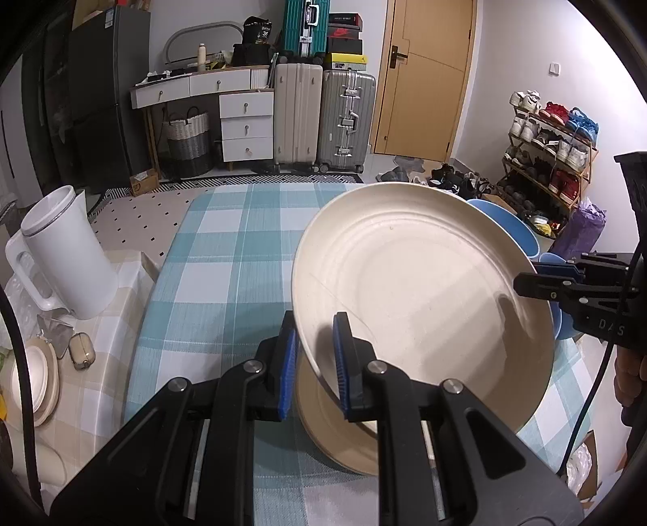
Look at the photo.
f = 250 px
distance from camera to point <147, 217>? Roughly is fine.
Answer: 1.5 m
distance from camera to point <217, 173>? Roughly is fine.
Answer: 2.1 m
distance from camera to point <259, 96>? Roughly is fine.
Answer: 1.6 m
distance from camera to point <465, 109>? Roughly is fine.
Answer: 2.4 m
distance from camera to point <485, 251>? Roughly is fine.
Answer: 0.2 m
